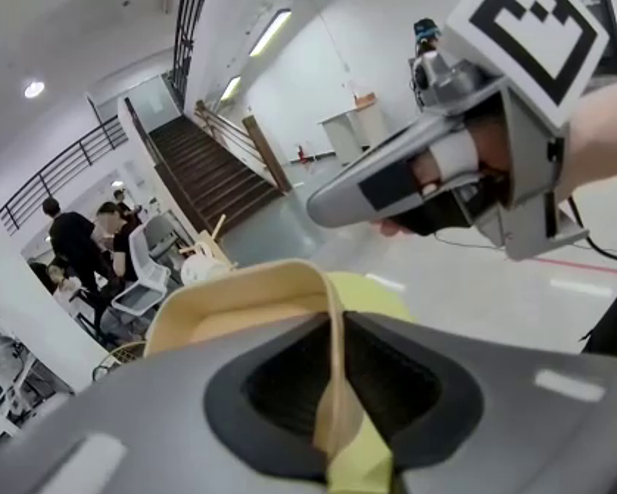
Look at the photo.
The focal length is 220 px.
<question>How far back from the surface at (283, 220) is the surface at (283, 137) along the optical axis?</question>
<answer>about 2.03 m</answer>
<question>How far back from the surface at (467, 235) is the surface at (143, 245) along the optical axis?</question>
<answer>about 0.28 m</answer>
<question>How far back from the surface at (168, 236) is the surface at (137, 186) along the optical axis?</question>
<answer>about 2.72 m</answer>
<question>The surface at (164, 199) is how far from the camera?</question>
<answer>about 2.77 m</answer>
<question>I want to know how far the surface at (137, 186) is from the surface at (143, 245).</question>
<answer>about 5.21 m</answer>
